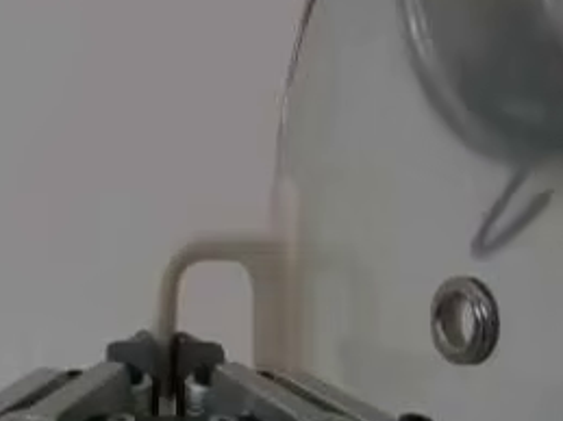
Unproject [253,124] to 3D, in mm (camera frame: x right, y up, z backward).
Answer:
(-22, 62, -526)

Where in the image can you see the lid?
(553, 276)

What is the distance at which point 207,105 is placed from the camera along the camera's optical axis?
0.52m

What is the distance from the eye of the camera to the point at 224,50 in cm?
51.5

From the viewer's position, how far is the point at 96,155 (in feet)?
1.66

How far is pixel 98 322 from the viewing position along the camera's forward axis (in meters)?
0.52

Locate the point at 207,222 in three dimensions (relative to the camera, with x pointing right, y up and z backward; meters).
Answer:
(-0.056, -0.009, -0.529)

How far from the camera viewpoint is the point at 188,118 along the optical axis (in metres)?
0.52

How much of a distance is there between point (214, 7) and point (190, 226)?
160 millimetres

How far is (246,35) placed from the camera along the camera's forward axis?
0.52 metres

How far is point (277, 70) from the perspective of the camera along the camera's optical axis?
52.4 cm

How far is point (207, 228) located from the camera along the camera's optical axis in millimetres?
529
